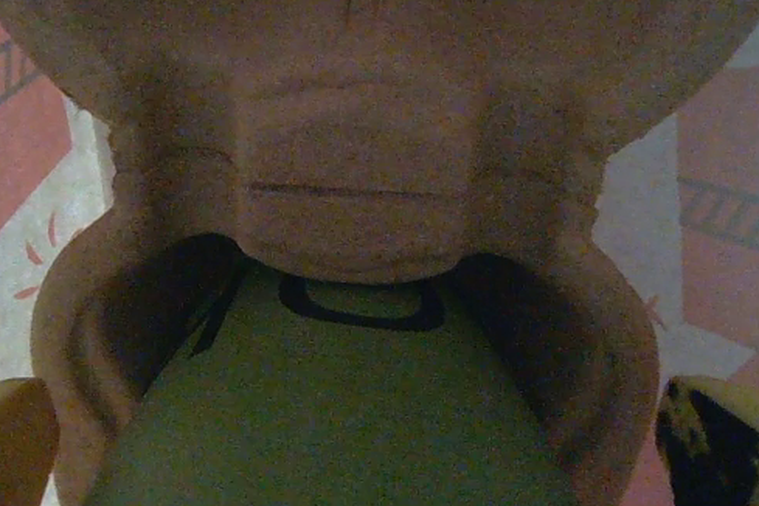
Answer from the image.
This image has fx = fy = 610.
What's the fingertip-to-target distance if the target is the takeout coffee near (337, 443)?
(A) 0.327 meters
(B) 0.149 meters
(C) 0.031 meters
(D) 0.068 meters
C
